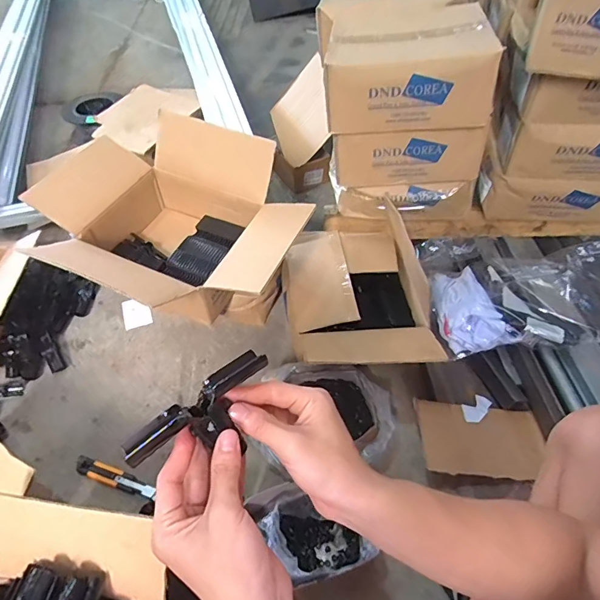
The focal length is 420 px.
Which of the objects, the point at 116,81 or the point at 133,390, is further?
the point at 116,81

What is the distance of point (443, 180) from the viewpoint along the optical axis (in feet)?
3.113

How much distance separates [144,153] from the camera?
1.319 metres

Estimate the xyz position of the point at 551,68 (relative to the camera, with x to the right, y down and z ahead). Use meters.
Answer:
(0.423, -0.389, 0.712)

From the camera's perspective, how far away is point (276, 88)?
1.846m

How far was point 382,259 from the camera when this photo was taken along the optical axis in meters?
1.054

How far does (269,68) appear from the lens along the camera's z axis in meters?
1.900

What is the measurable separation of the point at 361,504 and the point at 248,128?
1.143m

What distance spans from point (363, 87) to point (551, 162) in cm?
44.6

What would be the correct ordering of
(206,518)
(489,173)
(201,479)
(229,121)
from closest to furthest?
(206,518) < (201,479) < (489,173) < (229,121)

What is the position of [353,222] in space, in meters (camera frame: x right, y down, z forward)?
(0.137, -0.197, 1.081)

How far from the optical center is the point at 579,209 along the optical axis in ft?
3.282

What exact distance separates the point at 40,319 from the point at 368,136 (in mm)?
863

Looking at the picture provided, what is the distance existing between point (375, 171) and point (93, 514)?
81.0 cm

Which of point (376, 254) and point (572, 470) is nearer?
point (572, 470)

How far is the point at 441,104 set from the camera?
2.568 ft

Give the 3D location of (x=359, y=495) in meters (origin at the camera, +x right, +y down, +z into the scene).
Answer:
(0.046, 0.153, 0.332)

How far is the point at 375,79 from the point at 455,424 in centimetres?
67.0

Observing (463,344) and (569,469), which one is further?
(463,344)

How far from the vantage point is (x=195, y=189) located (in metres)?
1.012

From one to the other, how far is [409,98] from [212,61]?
1030 mm

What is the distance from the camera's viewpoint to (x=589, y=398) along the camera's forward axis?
86.6 centimetres

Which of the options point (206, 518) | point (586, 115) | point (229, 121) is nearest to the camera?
point (206, 518)
